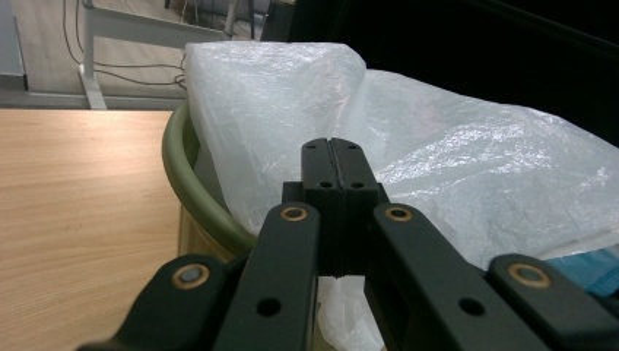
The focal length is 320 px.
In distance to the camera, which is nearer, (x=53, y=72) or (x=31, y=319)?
(x=31, y=319)

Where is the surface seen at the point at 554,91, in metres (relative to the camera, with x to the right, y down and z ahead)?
(0.789, -0.267, 1.004)

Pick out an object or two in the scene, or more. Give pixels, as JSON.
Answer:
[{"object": "bag", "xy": [438, 146]}]

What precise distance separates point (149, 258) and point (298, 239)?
12.27 inches

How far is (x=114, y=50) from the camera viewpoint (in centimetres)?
212.6

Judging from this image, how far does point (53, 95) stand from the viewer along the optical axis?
4.883 feet

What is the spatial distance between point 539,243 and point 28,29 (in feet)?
8.777

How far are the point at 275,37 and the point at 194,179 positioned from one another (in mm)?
2010

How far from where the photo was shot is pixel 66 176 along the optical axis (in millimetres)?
369

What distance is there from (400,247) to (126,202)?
384 millimetres

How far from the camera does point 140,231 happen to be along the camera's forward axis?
345mm

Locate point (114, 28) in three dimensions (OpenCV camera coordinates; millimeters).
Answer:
(-996, -752, 1613)

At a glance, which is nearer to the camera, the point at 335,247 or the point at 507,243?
the point at 335,247

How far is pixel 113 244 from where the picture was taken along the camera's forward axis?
0.321m

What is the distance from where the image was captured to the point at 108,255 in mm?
311

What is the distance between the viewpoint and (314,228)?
70 millimetres

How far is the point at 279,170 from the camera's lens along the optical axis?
13.9 cm

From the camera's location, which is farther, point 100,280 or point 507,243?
point 100,280
